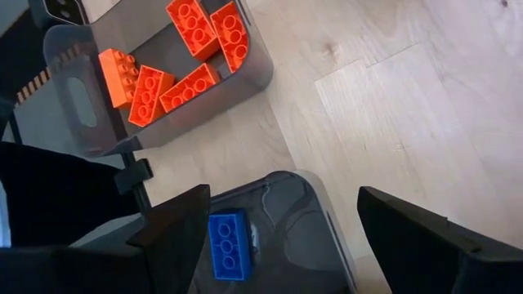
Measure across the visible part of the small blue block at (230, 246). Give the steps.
True span ≈ 3.7 cm
Edge pixels: (211, 249), (248, 244)
Span in the image = √((248 − 211)² + (249 − 244)²) = 37 px
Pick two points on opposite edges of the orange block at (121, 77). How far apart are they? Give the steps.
True span ≈ 6.2 cm
Edge pixels: (113, 49), (129, 102)
Span in the image = √((129 − 113)² + (102 − 49)²) = 55 px
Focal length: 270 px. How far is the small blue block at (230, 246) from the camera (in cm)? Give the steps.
Distance = focal length × true span ÷ span in the image = 270 × 3.7 ÷ 37 = 27.0 cm
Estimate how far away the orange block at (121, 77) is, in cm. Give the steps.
Distance = focal length × true span ÷ span in the image = 270 × 6.2 ÷ 55 = 30.4 cm
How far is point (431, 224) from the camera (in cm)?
7.3
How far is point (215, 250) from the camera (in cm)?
26.4
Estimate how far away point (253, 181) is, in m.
0.272
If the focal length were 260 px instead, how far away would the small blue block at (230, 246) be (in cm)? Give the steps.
Distance = focal length × true span ÷ span in the image = 260 × 3.7 ÷ 37 = 26.0 cm
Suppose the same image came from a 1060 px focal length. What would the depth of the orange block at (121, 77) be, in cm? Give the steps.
Distance = focal length × true span ÷ span in the image = 1060 × 6.2 ÷ 55 = 119.5 cm
